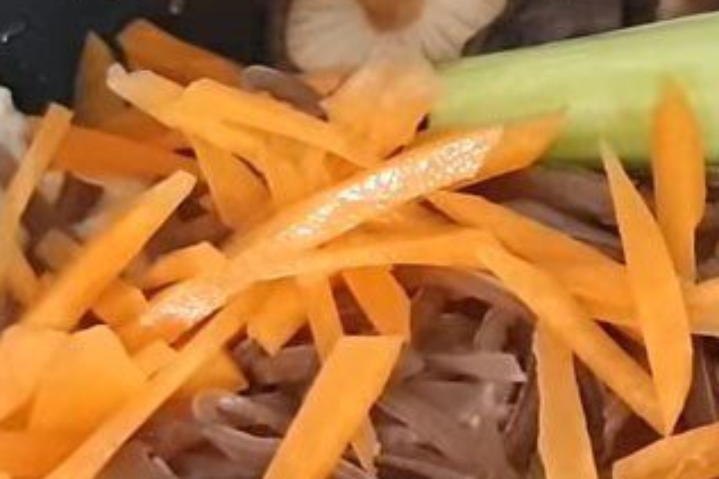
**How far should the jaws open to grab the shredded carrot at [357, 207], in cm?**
About 0.6 centimeters across.

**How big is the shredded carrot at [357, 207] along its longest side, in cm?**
Somewhere around 5.6 centimeters.

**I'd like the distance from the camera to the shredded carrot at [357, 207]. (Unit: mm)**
About 411 millimeters from the camera.

